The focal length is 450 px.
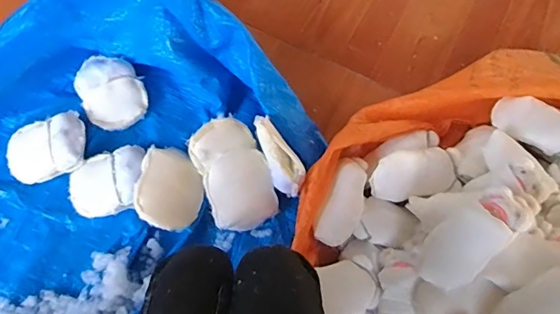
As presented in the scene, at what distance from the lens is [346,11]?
4.129 feet

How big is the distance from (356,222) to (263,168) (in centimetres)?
22.9

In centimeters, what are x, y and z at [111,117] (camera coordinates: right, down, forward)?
(-40.6, -9.5, 108.5)

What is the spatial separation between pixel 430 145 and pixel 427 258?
0.889 ft

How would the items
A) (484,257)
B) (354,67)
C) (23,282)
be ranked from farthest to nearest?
(354,67), (23,282), (484,257)

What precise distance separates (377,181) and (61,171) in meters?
0.706

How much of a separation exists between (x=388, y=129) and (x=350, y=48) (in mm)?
333

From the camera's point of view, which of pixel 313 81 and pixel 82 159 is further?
pixel 313 81

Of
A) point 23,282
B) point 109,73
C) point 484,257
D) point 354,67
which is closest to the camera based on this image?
point 484,257

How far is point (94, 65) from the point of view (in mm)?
1091

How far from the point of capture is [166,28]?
1.035 metres

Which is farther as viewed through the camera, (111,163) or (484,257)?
(111,163)

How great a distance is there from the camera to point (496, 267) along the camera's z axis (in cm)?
73.6

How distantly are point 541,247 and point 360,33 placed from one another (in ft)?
2.438

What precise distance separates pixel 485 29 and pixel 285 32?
54.9 cm

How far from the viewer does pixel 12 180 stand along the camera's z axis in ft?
3.376

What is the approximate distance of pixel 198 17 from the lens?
1.003m

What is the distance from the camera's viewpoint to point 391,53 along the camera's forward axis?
1.214m

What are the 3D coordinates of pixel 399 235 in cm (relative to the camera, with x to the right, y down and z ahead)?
(23.9, 15.9, 90.5)

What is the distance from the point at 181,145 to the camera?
1.052 m

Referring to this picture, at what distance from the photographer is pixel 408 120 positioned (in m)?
1.026

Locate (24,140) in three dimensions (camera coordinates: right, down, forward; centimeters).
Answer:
(-59.0, -3.8, 104.2)
